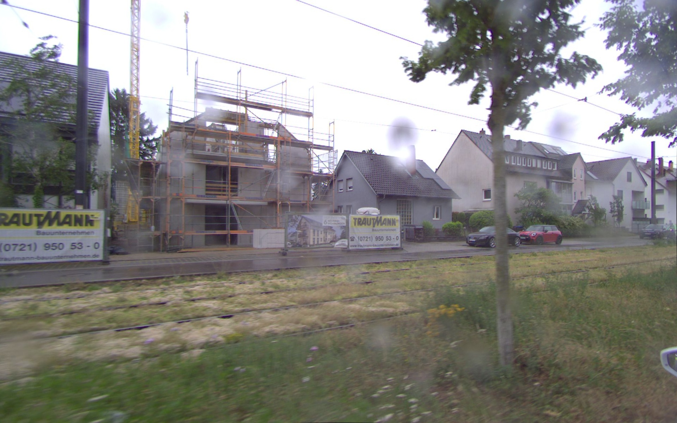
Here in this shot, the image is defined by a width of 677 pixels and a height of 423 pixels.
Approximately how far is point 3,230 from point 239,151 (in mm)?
12777

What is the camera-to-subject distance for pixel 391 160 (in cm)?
3456

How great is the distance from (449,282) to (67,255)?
12885 mm

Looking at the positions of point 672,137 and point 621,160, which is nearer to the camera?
point 672,137

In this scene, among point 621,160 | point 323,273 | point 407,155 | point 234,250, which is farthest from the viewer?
point 621,160

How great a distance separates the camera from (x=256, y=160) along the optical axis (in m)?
24.4

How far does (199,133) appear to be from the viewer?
21.3m

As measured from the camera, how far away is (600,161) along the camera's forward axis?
54451 millimetres

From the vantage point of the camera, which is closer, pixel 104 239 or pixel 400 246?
pixel 104 239

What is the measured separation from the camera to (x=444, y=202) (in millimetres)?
33371

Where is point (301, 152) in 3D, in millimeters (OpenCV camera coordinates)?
(-3031, -4496, 26354)

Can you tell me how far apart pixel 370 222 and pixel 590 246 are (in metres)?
12.5

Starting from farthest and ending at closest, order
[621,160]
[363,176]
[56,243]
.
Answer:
[621,160], [363,176], [56,243]

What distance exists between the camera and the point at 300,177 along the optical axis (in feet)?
86.3

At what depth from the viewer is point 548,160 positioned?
42842 mm

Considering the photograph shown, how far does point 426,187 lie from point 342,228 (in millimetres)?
16581

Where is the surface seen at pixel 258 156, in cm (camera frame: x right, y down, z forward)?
(-544, -368, 2295)

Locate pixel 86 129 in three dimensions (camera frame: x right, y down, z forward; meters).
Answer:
(-12.37, -3.93, 16.86)

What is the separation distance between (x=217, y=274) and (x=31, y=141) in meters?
12.5

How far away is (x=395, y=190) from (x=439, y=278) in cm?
2057

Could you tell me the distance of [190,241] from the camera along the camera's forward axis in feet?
69.4

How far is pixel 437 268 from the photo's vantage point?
37.2ft

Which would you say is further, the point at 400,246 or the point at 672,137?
the point at 400,246
